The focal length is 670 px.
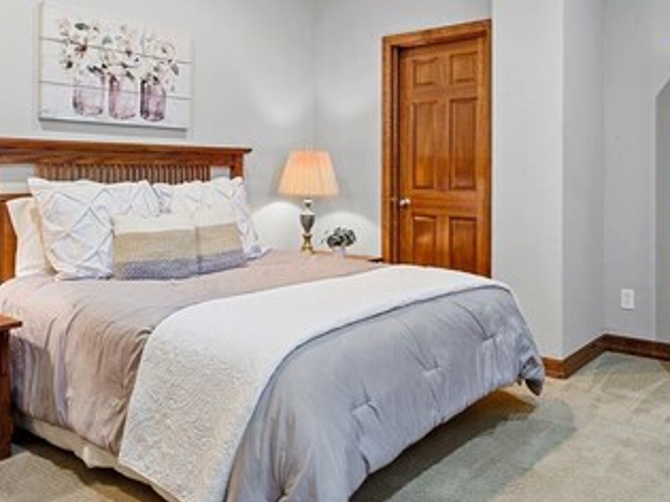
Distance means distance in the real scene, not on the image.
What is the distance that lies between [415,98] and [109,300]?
2.72m

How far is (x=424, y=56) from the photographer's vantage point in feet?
14.9

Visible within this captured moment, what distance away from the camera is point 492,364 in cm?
284

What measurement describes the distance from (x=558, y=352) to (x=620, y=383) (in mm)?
351

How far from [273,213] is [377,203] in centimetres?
75

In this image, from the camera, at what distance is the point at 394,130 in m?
4.72

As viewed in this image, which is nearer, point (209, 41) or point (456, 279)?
point (456, 279)

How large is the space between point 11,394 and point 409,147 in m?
2.86

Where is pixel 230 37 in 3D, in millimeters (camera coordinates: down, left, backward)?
(-1428, 685, -4408)

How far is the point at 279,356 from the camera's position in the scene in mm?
1994

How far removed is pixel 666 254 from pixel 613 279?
36 centimetres

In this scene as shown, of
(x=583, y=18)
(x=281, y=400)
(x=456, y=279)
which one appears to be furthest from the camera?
(x=583, y=18)

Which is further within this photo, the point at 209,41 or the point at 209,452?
the point at 209,41

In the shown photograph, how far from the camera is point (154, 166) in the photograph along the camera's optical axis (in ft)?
12.9

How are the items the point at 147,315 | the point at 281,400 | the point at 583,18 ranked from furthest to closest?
the point at 583,18 → the point at 147,315 → the point at 281,400

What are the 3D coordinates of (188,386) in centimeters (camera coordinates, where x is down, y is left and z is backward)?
(40, 44, -214)

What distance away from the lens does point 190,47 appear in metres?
4.11

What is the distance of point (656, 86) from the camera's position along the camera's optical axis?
3.84 meters

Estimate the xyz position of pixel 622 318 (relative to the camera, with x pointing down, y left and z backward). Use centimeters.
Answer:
(41, -179, -413)

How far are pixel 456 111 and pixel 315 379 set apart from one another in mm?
2821

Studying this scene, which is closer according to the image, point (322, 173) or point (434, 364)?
point (434, 364)

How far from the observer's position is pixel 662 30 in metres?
3.79

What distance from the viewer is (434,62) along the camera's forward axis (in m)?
4.49
